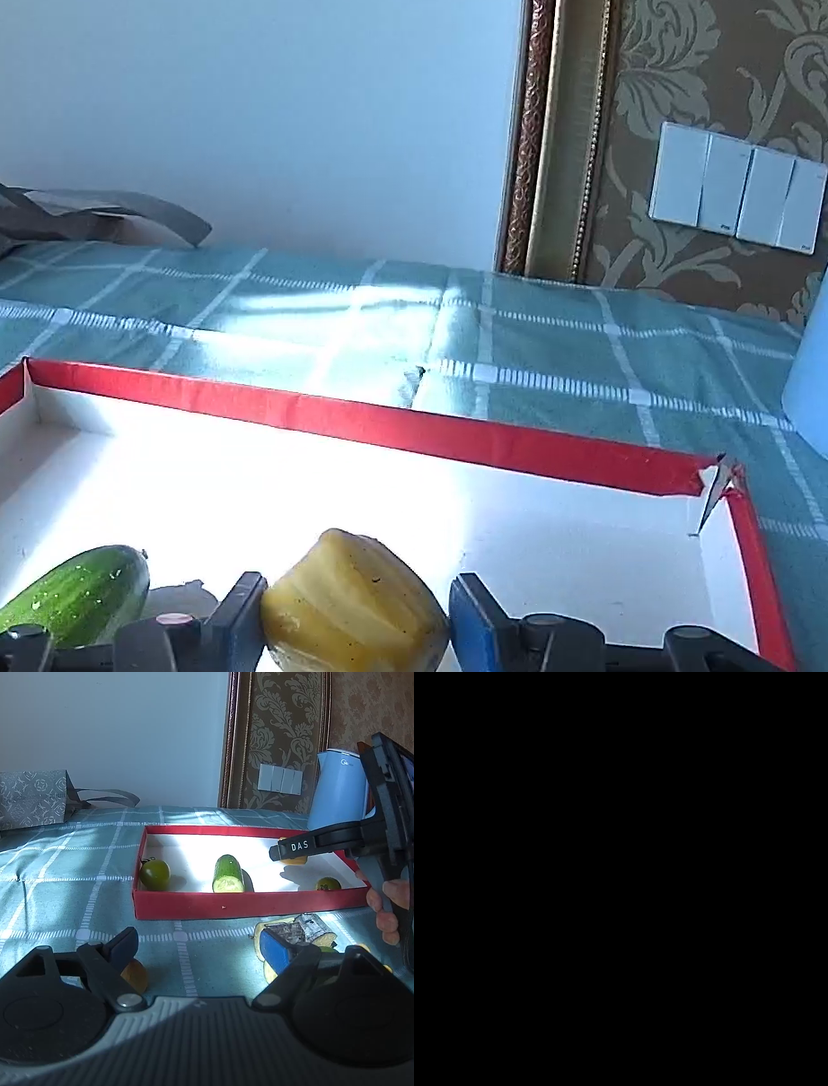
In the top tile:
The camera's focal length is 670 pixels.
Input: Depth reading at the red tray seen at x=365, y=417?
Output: About 268 millimeters
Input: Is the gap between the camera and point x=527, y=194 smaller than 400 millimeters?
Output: No
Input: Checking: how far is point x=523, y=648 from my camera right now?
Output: About 91 millimeters
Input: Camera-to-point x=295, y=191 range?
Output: About 652 millimeters
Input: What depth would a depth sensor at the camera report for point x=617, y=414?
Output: About 353 millimeters
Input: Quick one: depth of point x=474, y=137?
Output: About 604 millimeters
